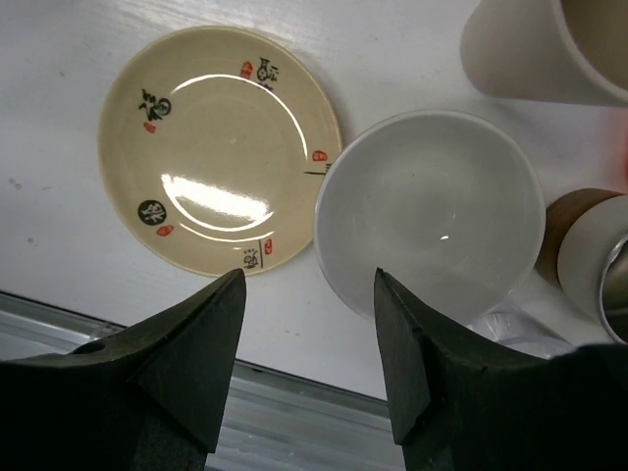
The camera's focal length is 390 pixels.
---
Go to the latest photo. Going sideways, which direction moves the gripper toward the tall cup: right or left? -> right
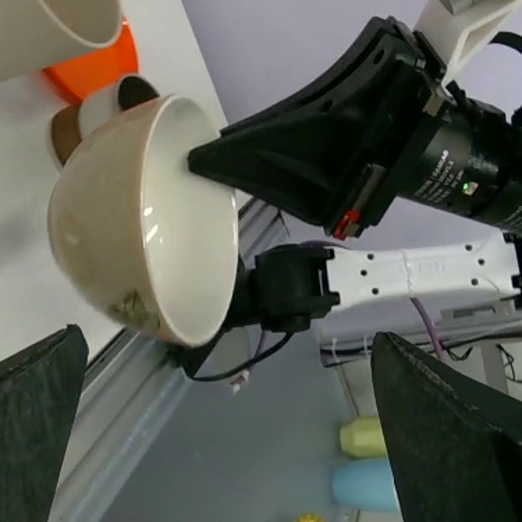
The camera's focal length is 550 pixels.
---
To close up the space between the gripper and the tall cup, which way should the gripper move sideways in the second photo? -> left
